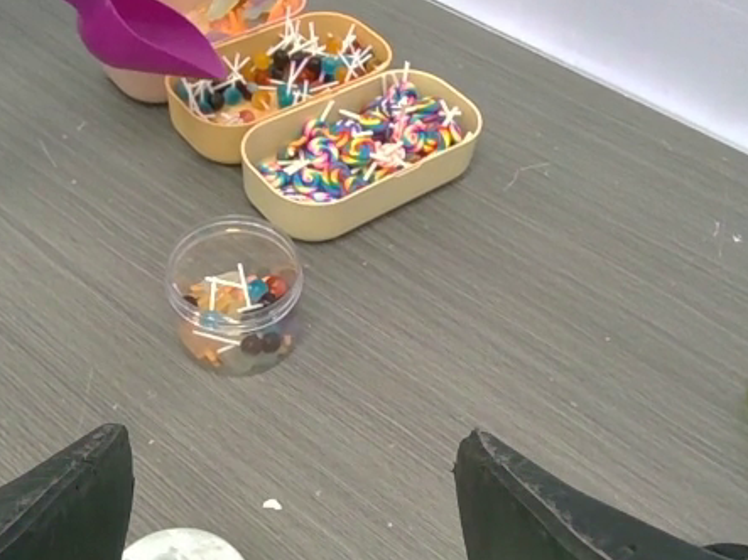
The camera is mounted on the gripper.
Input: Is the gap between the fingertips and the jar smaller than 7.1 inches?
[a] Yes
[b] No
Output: [b] No
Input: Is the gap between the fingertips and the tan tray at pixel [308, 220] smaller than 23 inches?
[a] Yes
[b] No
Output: [a] Yes
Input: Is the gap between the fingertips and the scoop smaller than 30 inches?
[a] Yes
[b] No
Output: [a] Yes
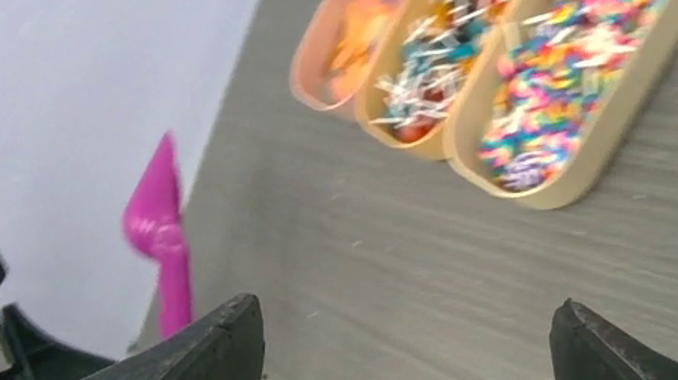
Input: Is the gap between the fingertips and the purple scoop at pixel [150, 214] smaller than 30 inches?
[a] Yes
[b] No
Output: [a] Yes
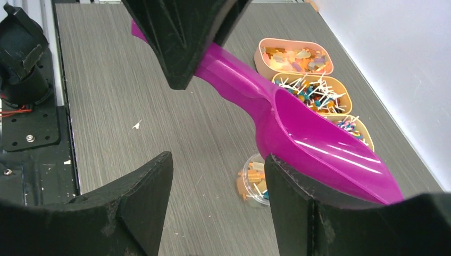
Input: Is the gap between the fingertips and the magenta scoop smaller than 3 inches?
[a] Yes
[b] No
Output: [a] Yes
